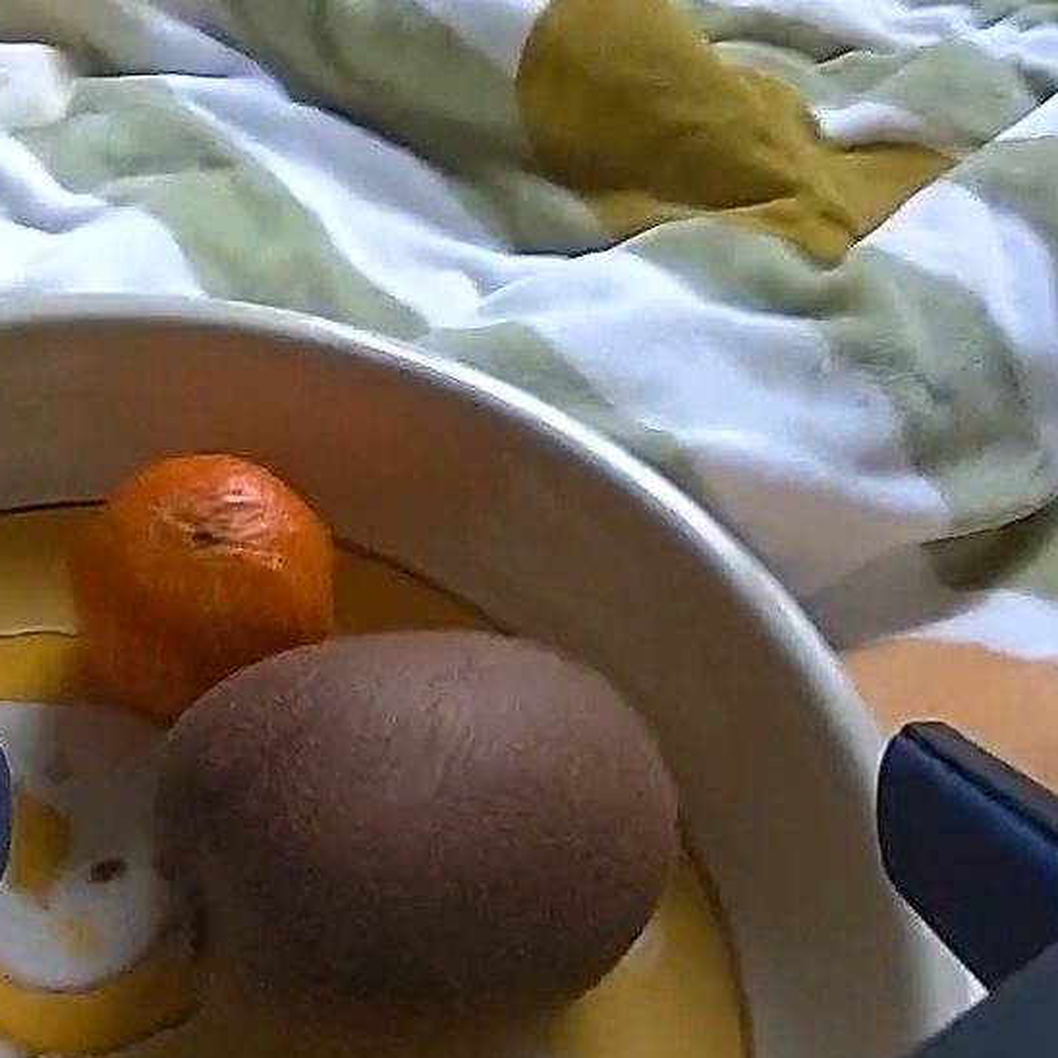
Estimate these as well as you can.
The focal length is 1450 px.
Query: If the small orange at 203,566 were moved slightly rightward in the frame, would it get farther from the kiwi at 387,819 in the image?
Result: no
Query: To get the small orange at 203,566 more centred, should the arm rotate the camera a bit left?
Result: yes
